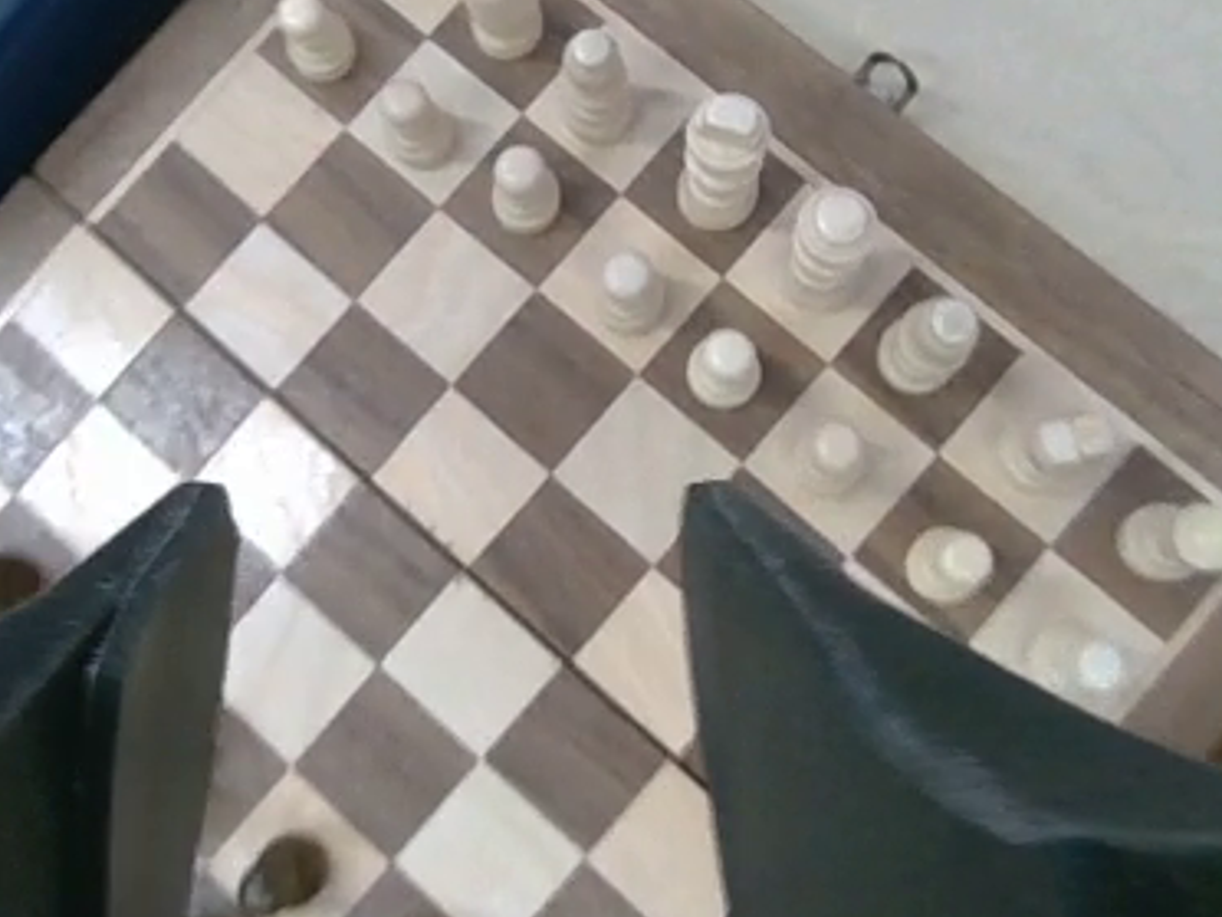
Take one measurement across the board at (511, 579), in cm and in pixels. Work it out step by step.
Physical span ≈ 23.8 cm
Opposite edges: (210, 914), (914, 133)
Apparent span = sqrt((914 - 210)^2 + (914 - 133)^2) = 1051 px
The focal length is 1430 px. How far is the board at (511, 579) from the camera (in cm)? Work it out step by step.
Depth = focal length * physical span / apparent span = 1430 * 23.8 / 1051 = 32.4 cm
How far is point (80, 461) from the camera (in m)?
0.338
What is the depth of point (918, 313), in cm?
29.0
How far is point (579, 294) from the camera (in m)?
0.330
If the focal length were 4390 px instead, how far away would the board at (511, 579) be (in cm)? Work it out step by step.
Depth = focal length * physical span / apparent span = 4390 * 23.8 / 1051 = 99.4 cm
